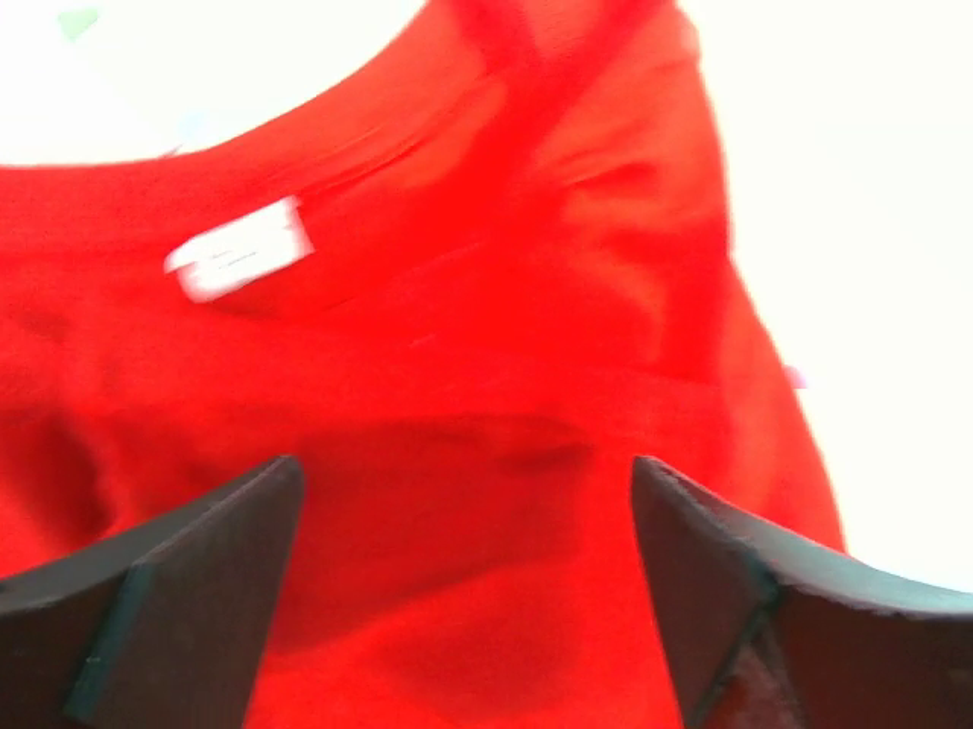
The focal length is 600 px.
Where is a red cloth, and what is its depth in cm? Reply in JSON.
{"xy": [519, 315], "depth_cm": 17.1}
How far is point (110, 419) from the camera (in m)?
0.143
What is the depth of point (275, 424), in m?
0.156
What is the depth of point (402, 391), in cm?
16.4
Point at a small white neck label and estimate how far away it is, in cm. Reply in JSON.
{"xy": [240, 251], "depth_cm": 15.1}
